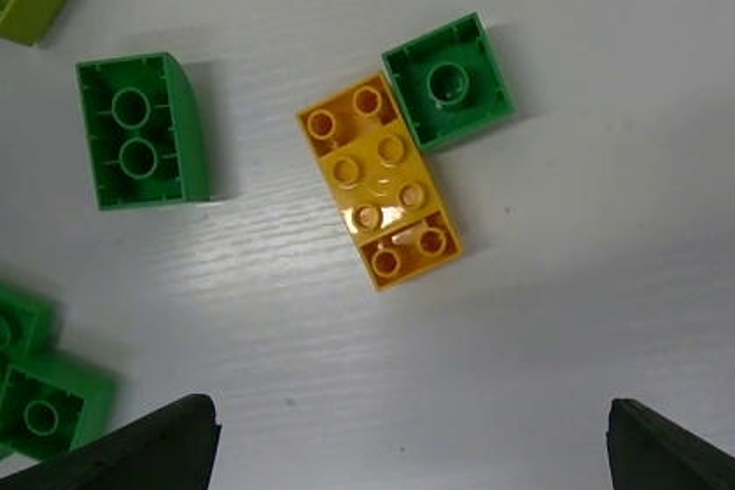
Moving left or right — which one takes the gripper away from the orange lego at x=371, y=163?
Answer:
Right
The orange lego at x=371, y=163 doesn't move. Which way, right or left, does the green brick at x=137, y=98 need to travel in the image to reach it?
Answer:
Right
